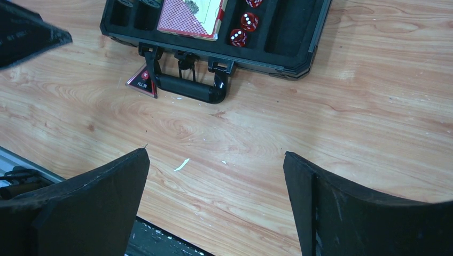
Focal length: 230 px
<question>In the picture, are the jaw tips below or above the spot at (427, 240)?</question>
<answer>above</answer>
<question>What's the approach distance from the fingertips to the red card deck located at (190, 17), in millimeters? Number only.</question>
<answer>220</answer>
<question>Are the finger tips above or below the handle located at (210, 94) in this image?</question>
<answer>below</answer>
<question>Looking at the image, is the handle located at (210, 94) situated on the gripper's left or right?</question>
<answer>left</answer>
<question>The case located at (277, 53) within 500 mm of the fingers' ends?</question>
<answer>yep</answer>
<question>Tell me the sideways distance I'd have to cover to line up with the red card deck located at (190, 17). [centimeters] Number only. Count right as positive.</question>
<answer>-3.8</answer>
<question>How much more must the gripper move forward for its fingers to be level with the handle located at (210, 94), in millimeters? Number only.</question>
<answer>162</answer>
